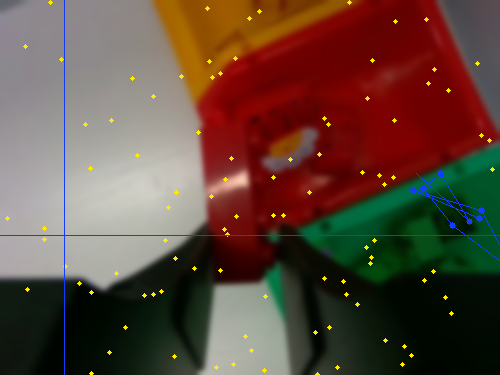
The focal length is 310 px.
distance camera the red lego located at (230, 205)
around 12.9 cm
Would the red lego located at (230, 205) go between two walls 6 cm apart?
yes
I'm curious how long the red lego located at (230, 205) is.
around 6.6 cm
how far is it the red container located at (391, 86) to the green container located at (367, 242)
around 13.6 cm
